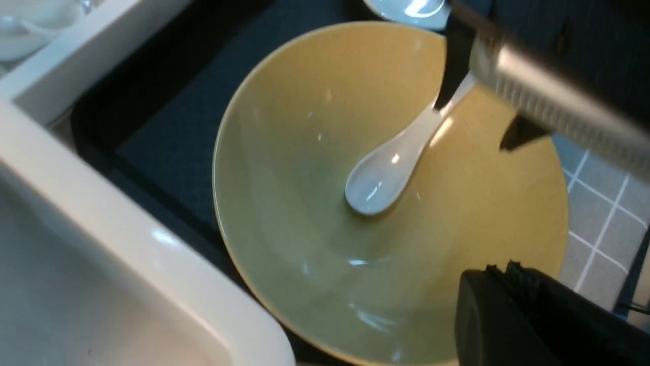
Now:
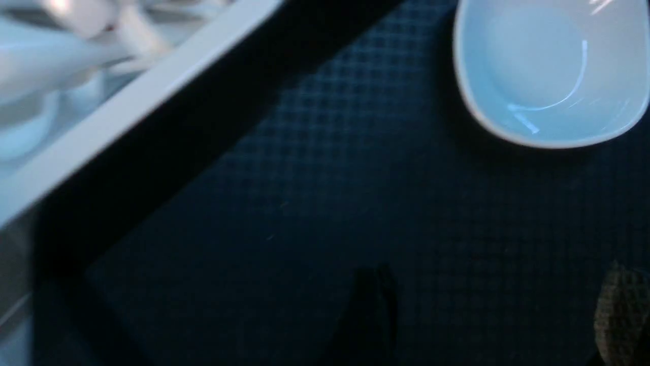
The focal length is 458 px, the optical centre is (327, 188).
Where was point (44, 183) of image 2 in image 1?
[65, 42]
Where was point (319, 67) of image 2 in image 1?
[249, 15]
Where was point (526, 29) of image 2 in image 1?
out of view
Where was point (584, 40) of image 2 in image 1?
out of view
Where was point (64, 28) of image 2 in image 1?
out of view
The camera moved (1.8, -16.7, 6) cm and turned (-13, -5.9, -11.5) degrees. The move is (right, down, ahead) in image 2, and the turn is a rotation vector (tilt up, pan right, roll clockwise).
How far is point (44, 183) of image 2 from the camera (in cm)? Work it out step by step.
In image 1: (65, 42)
Lens distortion: small
Corrected for the turn = (65, 42) rotated by (13, 5.9, 11.5) degrees = (144, -122)
Shift in y = -122 - 183 = -305 px
Pixels from centre = -122 - 188 = -310 px
Depth = (focal length * move down - pixels from centre * move ahead) / shift = (458 * (-16.7) - (-310) * 6) / (-305) = (-7648.6 - (-1860)) / (-305) = -5788.6 / (-305) = 19.0 cm
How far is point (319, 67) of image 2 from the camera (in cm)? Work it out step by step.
In image 1: (249, 15)
Lens distortion: small
Corrected for the turn = (249, 15) rotated by (13, 5.9, 11.5) degrees = (341, -124)
Shift in y = -124 - 67 = -191 px
Pixels from centre = -124 - 188 = -312 px
Depth = (focal length * move down - pixels from centre * move ahead) / shift = (458 * (-16.7) - (-312) * 6) / (-191) = (-7648.6 - (-1872)) / (-191) = -5776.6 / (-191) = 30.2 cm
